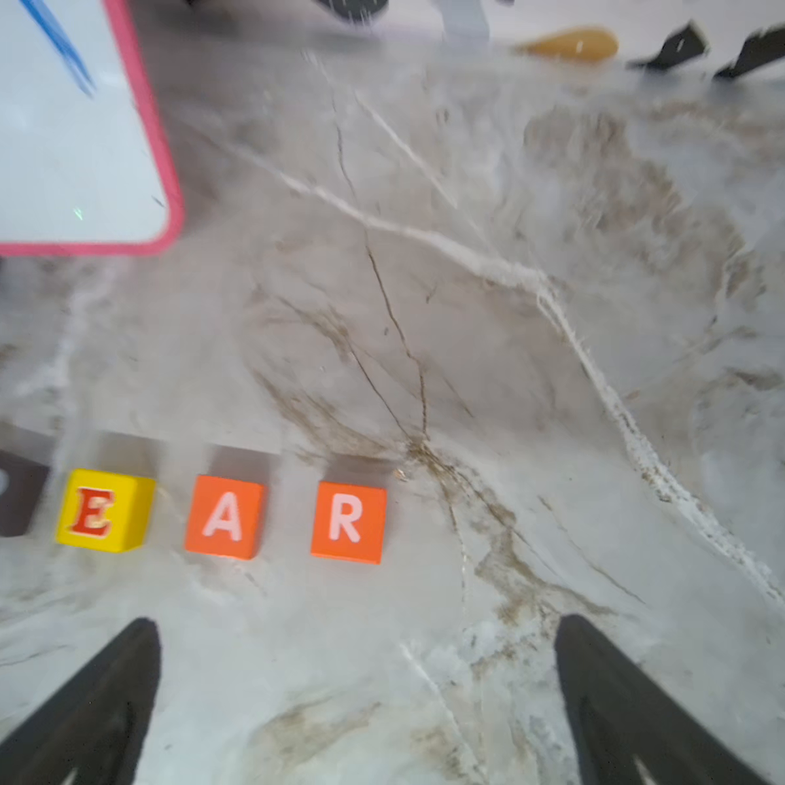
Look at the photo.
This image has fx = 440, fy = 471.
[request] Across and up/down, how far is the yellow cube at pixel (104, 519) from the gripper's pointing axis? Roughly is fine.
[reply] 11 cm left; 4 cm down.
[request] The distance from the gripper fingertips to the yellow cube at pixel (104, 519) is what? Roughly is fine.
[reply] Approx. 14 cm.
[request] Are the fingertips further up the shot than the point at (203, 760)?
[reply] Yes.
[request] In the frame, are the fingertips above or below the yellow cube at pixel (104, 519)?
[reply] Below.
